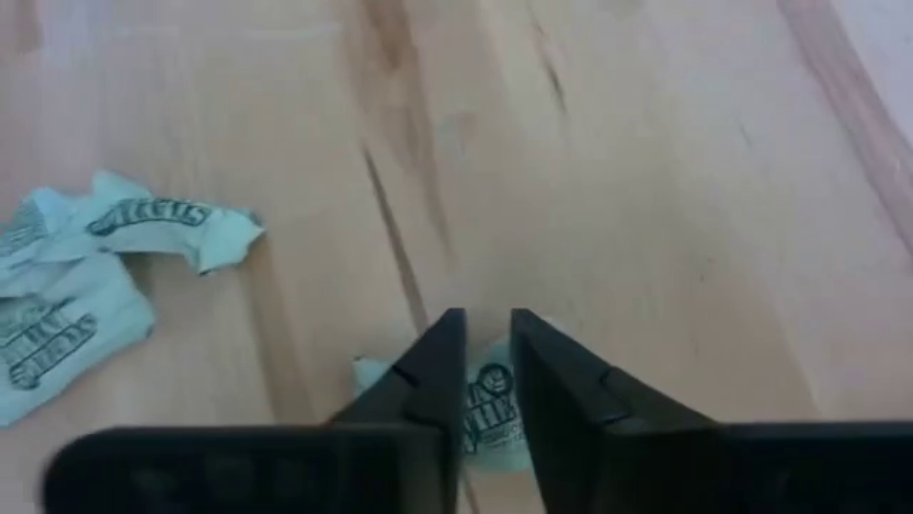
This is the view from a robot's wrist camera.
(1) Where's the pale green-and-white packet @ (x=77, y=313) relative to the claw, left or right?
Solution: For the pale green-and-white packet @ (x=77, y=313), it's left.
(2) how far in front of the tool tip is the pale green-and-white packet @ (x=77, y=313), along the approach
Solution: 1.3 cm.
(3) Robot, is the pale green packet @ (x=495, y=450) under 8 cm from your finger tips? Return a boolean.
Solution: true
